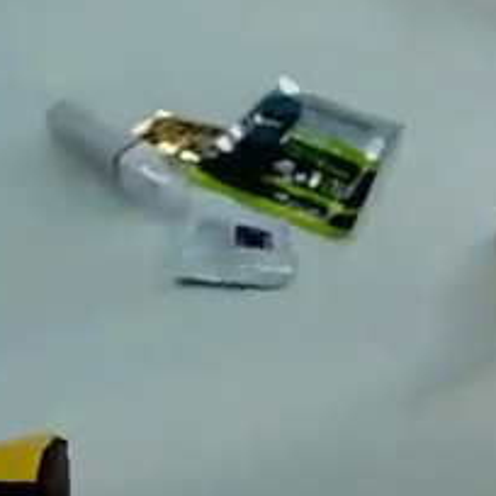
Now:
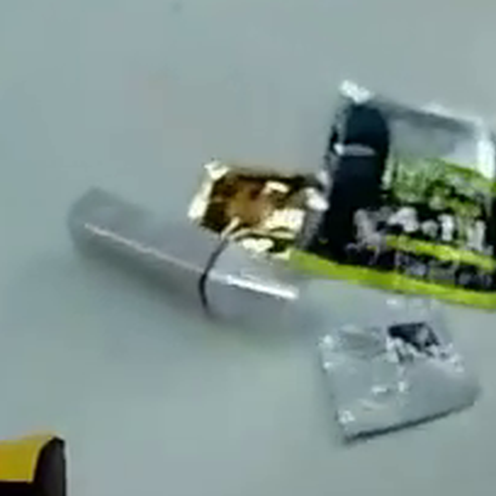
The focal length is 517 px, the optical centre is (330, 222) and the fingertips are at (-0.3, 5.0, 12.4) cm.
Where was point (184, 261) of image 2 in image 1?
[107, 147]
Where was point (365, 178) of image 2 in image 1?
[268, 140]
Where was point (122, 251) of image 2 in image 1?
[74, 136]
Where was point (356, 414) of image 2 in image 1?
[187, 268]
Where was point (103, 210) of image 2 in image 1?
[66, 110]
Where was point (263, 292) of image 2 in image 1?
[152, 178]
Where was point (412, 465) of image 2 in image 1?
[217, 311]
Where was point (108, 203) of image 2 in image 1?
[70, 107]
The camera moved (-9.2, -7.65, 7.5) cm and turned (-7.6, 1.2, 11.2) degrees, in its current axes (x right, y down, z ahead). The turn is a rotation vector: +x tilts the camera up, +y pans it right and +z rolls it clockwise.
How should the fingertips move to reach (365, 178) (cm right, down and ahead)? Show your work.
Same point in image 1: (268, 140)
Lens distortion: small
Corrected for the turn = (268, 140) rotated by (7.6, -1.2, -11.2) degrees = (233, 83)
Parallax in x = 233 - 365 = -132 px
Pixels from centre = 233 - 330 = -97 px
Depth = (focal length * move right - pixels from centre * move ahead) / parallax = (517 * (-9.2) - (-97) * 7.5) / (-132) = (-4756.4 - (-727.5)) / (-132) = -4028.9 / (-132) = 30.5 cm
Right of the camera = (x - centre x) * depth / focal length = (365 - 330) * 30.5 / 517 = 2.1 cm
Down from the camera = (y - centre y) * depth / focal length = (178 - 222) * 30.5 / 517 = -2.6 cm
From the fingertips = (right, down, depth) - fingertips = (2.1, -2.6, 30.5) - (-0.3, 5.0, 12.4) = (2.4, -7.6, 18.1) cm
Between the fingers? no
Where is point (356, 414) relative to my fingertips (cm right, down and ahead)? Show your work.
Same point in image 1: (187, 268)
Lens distortion: small
Corrected for the turn = (187, 268) rotated by (7.6, -1.2, -11.2) degrees = (181, 228)
Parallax in y = 228 - 414 = -186 px
Pixels from centre = 228 - 222 = 6 px
Depth = (focal length * move down - pixels from centre * move ahead) / parallax = (517 * (-7.65) - 6 * 7.5) / (-186) = (-3955.05 - 45) / (-186) = -4000.05 / (-186) = 21.5 cm
Right of the camera: about 1.1 cm
Down from the camera: about 8.4 cm
From the fingertips = (right, down, depth) - fingertips = (1.1, 8.4, 21.5) - (-0.3, 5.0, 12.4) = (1.4, 3.4, 9.1) cm
Between the fingers? no
